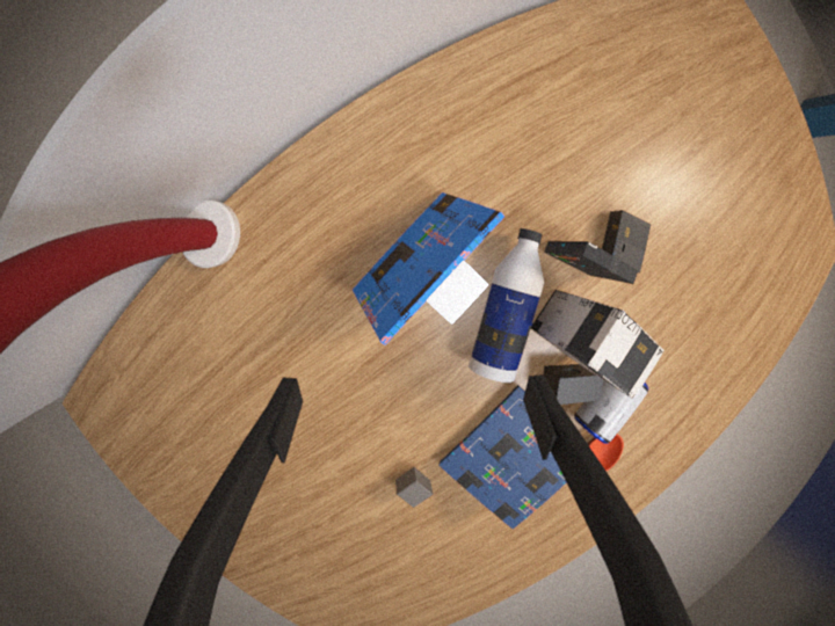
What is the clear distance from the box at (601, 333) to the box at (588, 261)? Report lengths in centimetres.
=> 4.0
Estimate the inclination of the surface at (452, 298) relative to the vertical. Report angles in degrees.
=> 90
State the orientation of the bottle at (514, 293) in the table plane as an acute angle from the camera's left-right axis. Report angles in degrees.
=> 76
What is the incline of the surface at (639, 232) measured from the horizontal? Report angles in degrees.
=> 0
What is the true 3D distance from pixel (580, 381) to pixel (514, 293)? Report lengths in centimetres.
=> 16.6
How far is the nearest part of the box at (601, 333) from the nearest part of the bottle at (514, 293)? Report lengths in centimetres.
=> 1.6
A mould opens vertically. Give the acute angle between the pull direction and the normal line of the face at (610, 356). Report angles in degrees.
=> 0
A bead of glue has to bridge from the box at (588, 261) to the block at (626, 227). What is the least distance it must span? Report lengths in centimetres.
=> 1.1
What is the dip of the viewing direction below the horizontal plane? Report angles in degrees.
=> 78
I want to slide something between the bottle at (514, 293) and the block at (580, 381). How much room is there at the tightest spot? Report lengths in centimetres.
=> 5.9
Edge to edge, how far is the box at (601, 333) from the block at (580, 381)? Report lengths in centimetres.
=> 1.1
